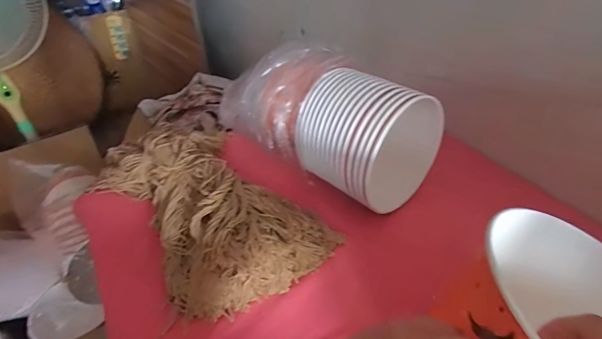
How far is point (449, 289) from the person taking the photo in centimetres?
39.9

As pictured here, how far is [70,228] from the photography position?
68.8 cm

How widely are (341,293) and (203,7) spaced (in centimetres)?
137.9

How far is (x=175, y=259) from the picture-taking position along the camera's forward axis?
0.43m

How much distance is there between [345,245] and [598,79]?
0.38 meters

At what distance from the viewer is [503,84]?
0.50 meters

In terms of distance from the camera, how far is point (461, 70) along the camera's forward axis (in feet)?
1.73

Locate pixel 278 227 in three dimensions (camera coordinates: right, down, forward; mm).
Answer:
(-28, 74, 451)

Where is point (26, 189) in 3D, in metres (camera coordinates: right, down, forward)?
(-0.663, 0.049, 0.853)

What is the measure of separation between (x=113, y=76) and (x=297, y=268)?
201.7cm

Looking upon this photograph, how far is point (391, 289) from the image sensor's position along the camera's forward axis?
41.1 centimetres

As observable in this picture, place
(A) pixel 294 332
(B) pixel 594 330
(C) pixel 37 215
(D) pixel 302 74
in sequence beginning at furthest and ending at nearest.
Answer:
1. (C) pixel 37 215
2. (D) pixel 302 74
3. (A) pixel 294 332
4. (B) pixel 594 330

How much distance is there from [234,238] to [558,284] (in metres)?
0.32

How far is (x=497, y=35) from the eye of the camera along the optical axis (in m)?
0.51

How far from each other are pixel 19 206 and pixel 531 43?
42.75 inches

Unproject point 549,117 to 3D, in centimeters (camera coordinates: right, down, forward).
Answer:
(33.0, -6.9, 47.0)

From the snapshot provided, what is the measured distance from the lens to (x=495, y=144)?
1.651 ft

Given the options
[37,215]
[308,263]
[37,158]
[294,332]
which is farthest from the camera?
[37,158]

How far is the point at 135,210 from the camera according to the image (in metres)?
0.50

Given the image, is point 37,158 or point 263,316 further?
point 37,158

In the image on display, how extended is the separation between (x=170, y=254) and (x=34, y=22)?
41.56 inches

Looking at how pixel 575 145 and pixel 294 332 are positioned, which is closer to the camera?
pixel 294 332

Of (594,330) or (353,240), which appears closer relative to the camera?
(594,330)
